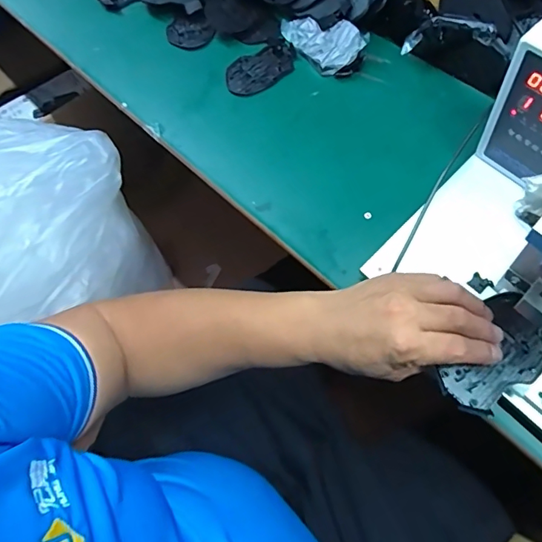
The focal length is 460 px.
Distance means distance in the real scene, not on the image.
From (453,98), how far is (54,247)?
0.655 meters

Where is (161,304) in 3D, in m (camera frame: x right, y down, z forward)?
(-0.100, 0.026, 0.476)

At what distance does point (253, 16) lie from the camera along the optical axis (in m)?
0.676

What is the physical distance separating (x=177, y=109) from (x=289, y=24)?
219mm

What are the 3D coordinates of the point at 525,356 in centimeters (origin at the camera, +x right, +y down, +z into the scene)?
(22.3, 7.2, 39.2)

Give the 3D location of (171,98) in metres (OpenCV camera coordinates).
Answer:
(-0.141, -0.253, 0.662)

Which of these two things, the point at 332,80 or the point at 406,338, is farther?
the point at 332,80

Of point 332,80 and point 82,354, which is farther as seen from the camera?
point 332,80

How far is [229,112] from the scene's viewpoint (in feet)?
2.075

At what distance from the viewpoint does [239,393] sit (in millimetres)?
584

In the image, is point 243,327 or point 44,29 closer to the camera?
point 243,327

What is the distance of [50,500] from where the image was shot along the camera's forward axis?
0.999 ft

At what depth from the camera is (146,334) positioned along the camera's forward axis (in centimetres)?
45.9

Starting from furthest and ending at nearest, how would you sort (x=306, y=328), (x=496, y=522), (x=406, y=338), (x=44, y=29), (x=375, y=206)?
(x=44, y=29) > (x=496, y=522) > (x=375, y=206) > (x=306, y=328) > (x=406, y=338)

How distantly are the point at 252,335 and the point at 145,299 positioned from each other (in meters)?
0.119

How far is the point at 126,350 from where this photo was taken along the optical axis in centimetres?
46.0

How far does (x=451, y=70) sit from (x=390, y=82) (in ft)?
0.287

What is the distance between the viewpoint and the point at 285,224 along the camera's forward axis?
558 millimetres

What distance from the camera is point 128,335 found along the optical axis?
463mm

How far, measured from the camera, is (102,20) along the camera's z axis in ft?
2.419

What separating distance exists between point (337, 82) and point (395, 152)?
146 mm

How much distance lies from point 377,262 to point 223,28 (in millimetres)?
460

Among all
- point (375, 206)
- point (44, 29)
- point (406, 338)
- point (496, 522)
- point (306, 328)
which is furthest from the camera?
point (44, 29)
